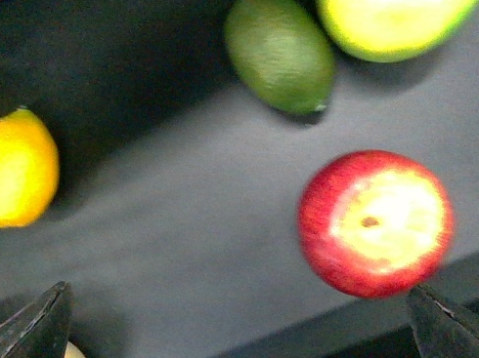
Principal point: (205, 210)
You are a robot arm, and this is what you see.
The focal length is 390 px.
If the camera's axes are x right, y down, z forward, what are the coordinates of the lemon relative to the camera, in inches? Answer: (-5.4, -1.2, 10.8)
